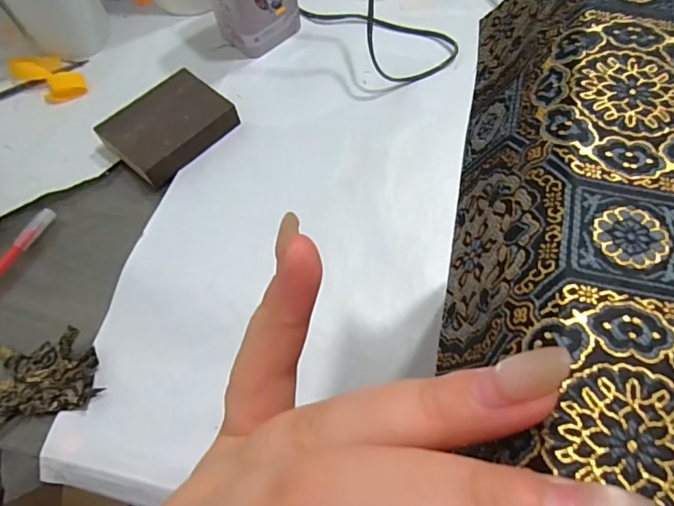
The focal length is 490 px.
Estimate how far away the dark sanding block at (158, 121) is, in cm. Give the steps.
Opposite edges: (123, 162), (212, 88)
True span ≈ 10.3 cm
Apparent span = √((212 - 123)² + (162 - 88)²) = 116 px
Depth = focal length · true span / apparent span = 490 · 10.3 / 116 = 43.5 cm
